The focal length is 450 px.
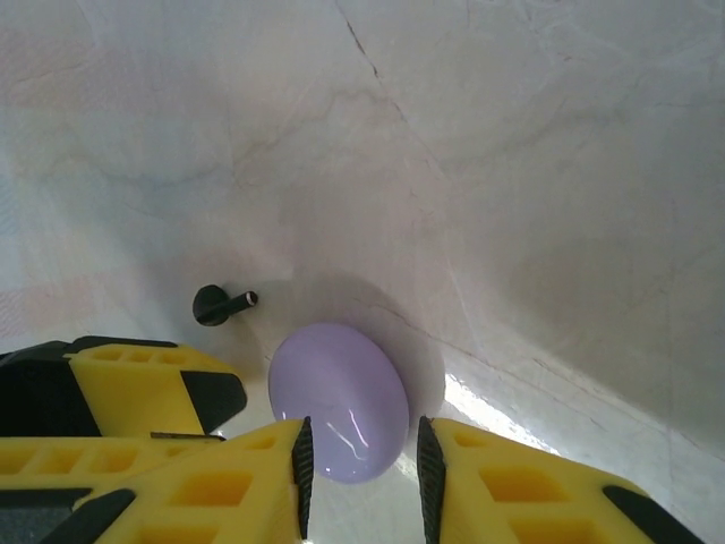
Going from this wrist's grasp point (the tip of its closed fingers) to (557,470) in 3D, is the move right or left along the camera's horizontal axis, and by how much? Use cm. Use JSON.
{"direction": "right", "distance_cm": 2.8}

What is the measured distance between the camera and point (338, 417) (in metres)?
0.12

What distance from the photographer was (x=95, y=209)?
24.6 cm

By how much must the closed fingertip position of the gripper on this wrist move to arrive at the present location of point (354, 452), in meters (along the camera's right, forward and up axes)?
(-0.002, 0.030, -0.015)

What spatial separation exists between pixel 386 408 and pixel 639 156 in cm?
8.2

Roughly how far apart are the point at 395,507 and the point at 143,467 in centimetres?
8.1

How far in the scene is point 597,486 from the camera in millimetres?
61

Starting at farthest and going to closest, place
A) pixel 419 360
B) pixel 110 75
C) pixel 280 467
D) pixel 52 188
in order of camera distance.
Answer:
pixel 52 188 → pixel 110 75 → pixel 419 360 → pixel 280 467

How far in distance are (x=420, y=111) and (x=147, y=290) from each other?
0.18m

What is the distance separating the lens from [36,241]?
32.7 cm

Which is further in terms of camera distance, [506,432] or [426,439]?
[506,432]

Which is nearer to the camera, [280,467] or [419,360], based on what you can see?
[280,467]

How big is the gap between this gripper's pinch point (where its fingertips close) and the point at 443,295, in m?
0.04

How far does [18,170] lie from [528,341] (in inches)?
14.42

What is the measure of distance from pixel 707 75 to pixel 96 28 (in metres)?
0.23

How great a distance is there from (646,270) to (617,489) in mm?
46

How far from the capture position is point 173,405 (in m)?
0.17

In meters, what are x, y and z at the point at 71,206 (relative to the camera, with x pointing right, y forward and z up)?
(-0.174, 0.269, 0.041)

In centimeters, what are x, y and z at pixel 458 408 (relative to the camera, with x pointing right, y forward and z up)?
(2.8, 12.3, -3.7)

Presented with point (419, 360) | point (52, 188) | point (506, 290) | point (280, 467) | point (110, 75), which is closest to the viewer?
point (280, 467)

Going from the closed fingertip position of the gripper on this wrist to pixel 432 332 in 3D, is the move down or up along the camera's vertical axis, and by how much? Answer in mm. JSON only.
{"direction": "up", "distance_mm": 19}

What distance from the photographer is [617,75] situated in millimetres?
83

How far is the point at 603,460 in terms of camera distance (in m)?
0.10

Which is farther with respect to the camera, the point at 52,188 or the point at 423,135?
the point at 52,188

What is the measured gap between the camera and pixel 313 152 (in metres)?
0.14

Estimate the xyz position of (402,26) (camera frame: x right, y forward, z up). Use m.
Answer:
(0.011, 0.109, 0.061)

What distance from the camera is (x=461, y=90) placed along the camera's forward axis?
0.10 metres
